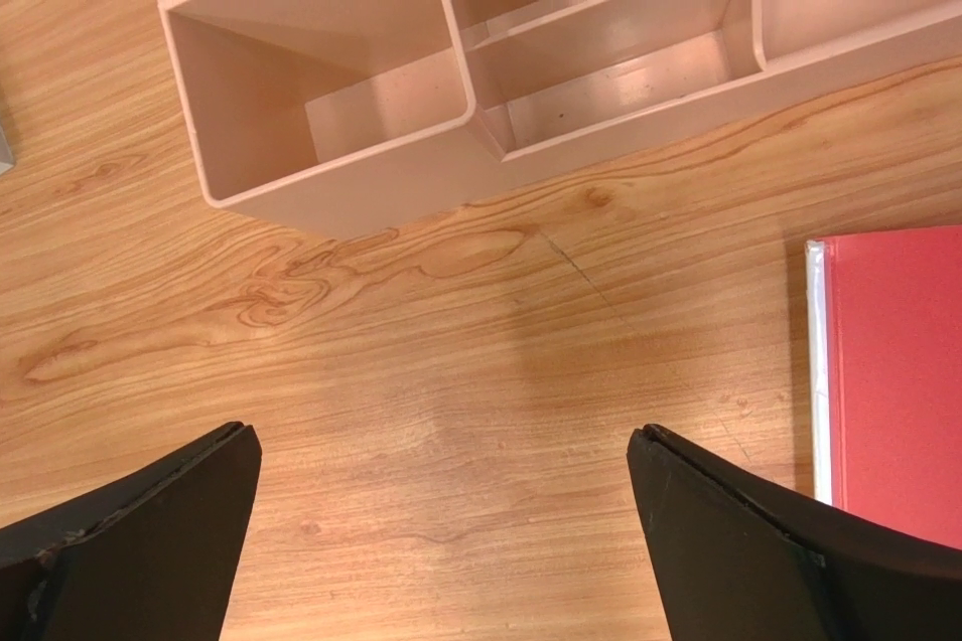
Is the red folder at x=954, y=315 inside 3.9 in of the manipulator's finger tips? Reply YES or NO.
NO
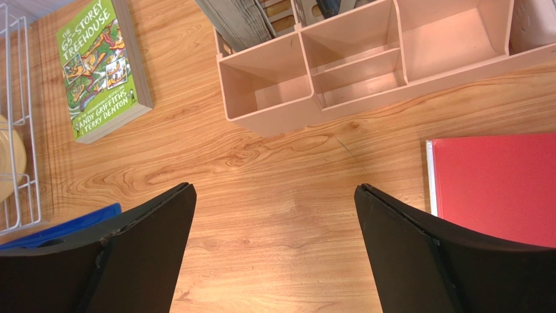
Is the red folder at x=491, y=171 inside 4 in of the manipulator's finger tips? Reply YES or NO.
NO
